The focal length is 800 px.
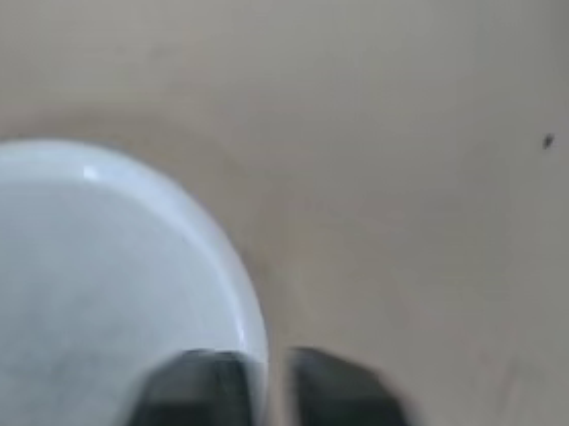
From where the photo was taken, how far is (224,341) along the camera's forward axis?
107 mm

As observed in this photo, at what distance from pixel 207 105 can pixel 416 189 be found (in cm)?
3.3

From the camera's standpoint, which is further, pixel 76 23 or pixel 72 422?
pixel 76 23

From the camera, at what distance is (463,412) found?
11.5cm

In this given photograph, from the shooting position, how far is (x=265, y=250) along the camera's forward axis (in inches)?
4.52

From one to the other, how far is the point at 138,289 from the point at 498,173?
0.06 metres

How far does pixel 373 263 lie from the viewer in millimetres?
119

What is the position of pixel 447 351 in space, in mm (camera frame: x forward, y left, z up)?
(117, -23, -20)

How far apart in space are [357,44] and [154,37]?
31 mm

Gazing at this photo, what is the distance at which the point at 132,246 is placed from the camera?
0.11m

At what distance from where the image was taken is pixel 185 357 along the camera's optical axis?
91 mm

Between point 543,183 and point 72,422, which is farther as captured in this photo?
point 543,183

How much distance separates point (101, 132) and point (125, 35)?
0.02m

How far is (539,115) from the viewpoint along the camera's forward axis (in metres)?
0.13

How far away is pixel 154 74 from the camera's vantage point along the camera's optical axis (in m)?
0.12

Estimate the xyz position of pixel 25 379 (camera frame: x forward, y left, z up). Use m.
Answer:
(0.099, 0.033, -0.021)

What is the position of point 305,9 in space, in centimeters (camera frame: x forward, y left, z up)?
(13.0, -0.3, 3.1)

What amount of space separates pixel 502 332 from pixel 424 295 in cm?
1.2

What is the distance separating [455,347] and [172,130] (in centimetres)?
5.2

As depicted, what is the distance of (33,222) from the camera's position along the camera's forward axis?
0.10 meters
